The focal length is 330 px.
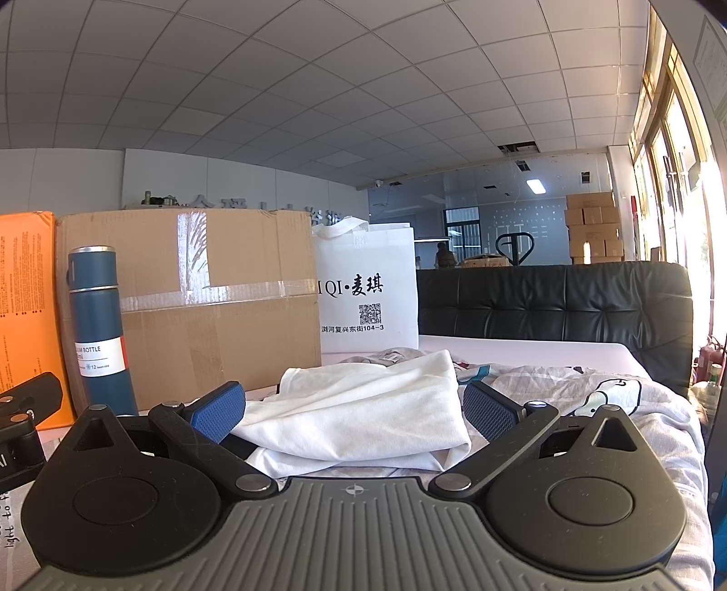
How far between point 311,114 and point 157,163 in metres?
1.957

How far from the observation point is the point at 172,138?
314.4 centimetres

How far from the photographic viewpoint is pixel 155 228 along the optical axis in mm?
409

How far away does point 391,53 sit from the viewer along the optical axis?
2.132 meters

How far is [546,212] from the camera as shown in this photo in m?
5.017

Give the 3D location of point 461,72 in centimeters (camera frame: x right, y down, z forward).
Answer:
(94.6, -199.9, 236.3)

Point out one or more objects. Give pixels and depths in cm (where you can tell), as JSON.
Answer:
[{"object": "printed bedsheet", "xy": [605, 400]}, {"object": "black leather headboard", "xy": [555, 305], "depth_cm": 131.7}, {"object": "white tote bag", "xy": [368, 296], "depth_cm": 67.4}, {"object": "crumpled white garment", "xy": [359, 412], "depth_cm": 28.6}]

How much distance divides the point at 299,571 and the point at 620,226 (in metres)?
4.089

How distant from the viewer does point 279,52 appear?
6.656ft

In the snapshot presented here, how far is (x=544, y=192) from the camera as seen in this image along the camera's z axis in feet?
16.434

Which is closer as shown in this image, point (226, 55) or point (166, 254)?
point (166, 254)

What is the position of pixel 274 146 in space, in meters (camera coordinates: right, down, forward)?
(-0.997, -1.974, 3.931)

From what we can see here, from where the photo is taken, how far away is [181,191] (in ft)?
12.043

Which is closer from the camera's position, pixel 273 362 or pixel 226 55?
pixel 273 362

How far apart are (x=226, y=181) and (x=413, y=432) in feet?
15.011

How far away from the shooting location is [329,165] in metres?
4.829

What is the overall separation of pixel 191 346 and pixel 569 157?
17.605 ft

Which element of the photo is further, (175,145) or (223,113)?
(175,145)
